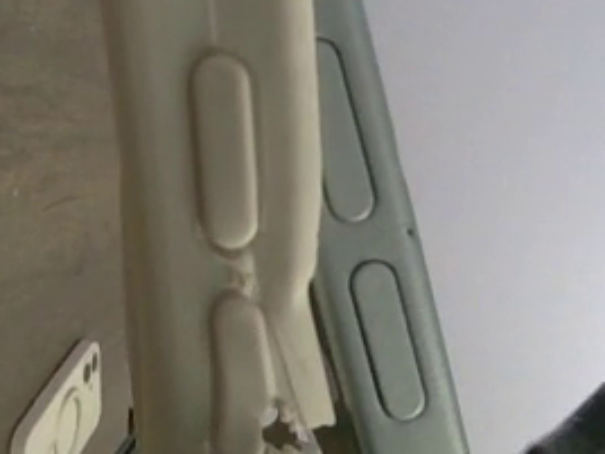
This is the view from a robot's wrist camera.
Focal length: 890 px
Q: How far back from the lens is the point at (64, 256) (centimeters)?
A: In this image, the depth of the point at (64, 256) is roughly 61.8 centimeters.
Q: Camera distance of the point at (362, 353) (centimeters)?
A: The point at (362, 353) lies at roughly 6.8 centimeters from the camera.
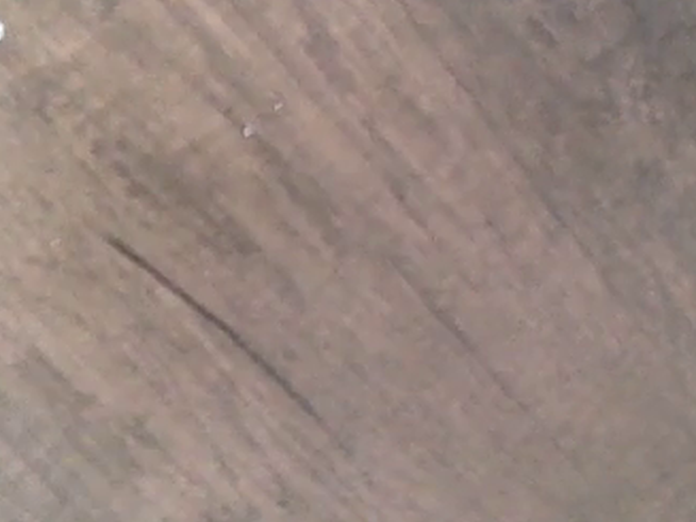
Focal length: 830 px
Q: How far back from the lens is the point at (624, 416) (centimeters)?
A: In this image, the depth of the point at (624, 416) is roughly 24.5 centimeters.
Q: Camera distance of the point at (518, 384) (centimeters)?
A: The point at (518, 384) lies at roughly 23.1 centimeters from the camera.
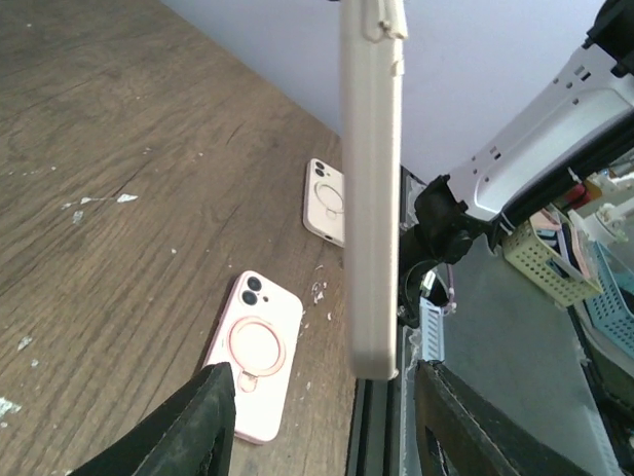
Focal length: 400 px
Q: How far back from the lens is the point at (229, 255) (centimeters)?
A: In this image, the depth of the point at (229, 255) is roughly 42.3 centimeters.
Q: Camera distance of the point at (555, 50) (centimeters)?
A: The point at (555, 50) lies at roughly 65.5 centimeters from the camera.
